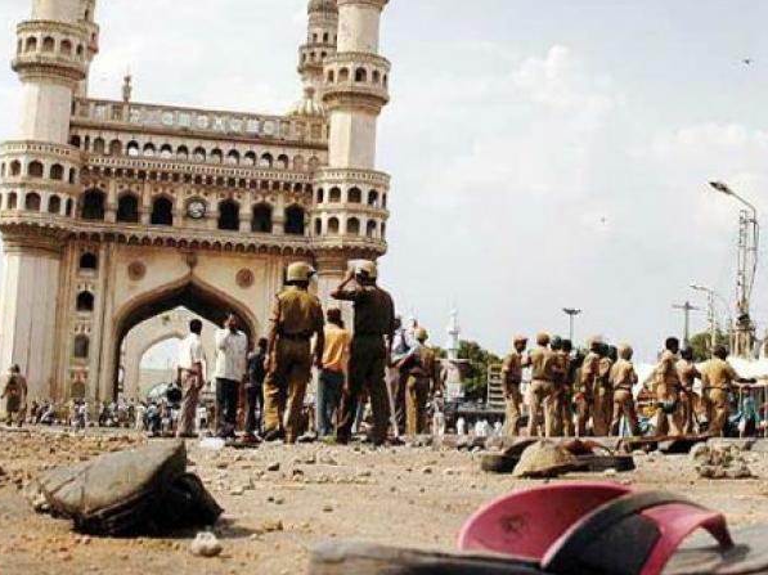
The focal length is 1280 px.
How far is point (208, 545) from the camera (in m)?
4.496
